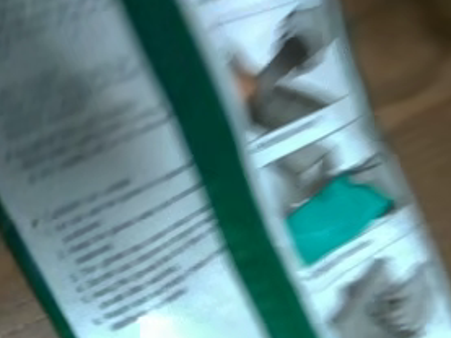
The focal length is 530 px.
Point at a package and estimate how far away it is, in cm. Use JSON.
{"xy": [116, 36], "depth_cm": 14.8}
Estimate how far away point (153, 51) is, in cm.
15.3
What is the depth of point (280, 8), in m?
0.177
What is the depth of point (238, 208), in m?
0.167
